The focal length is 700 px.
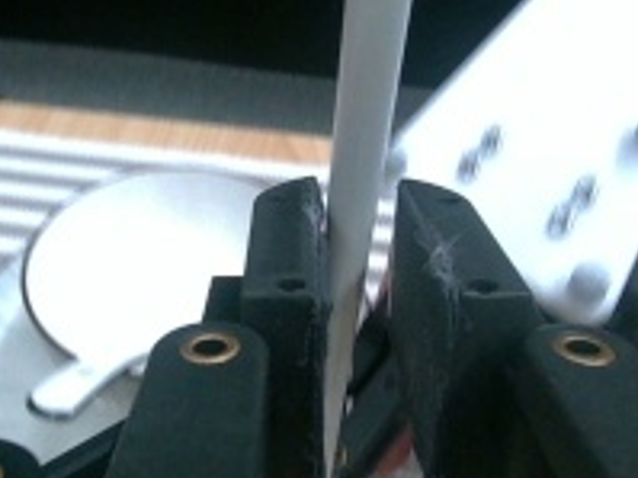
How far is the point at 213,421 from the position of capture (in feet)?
0.203

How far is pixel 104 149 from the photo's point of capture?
0.443 m

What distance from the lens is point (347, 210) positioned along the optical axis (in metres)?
0.092

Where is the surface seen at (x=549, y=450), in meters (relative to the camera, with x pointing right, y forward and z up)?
(0.021, 0.066, -0.020)

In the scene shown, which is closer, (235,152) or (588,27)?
(588,27)

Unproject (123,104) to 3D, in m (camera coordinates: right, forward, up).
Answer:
(-0.385, 1.348, 0.265)

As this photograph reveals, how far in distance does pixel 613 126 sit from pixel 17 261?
0.918ft

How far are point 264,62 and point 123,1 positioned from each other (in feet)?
1.009

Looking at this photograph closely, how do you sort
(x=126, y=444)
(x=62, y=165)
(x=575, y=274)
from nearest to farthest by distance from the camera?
(x=126, y=444) → (x=575, y=274) → (x=62, y=165)

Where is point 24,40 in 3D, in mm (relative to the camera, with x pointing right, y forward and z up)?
(-629, 1444, 423)

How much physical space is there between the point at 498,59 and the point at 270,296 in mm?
94

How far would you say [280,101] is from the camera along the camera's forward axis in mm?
1398

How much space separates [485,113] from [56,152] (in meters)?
0.357

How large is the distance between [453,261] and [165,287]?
251 millimetres

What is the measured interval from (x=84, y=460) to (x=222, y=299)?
0.028 m

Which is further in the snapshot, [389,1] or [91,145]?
[91,145]

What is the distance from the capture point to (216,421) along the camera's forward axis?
62mm

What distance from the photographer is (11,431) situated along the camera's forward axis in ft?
0.913

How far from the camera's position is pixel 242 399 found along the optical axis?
65 mm

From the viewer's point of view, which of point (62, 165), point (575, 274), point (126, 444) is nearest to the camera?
point (126, 444)

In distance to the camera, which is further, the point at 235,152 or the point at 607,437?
the point at 235,152

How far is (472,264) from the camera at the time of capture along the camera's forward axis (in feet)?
0.270

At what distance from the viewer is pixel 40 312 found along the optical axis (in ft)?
0.839
